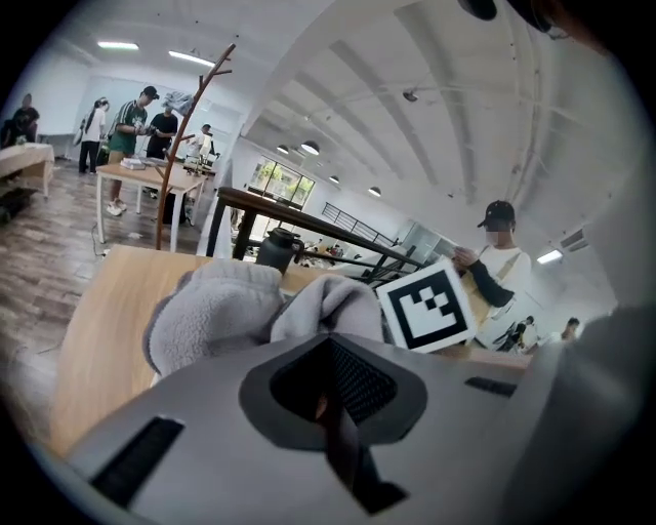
**Checking: how far is the spot at (300, 151) from my camera right now?**
5.32m.

**Checking: how far is the spot at (188, 265) from my camera right now?**
0.44m.

**Checking: how far is the spot at (301, 197) from my camera right now?**
6.81m.

**Checking: how far is the spot at (338, 126) from my camera right now?**
3.65m.

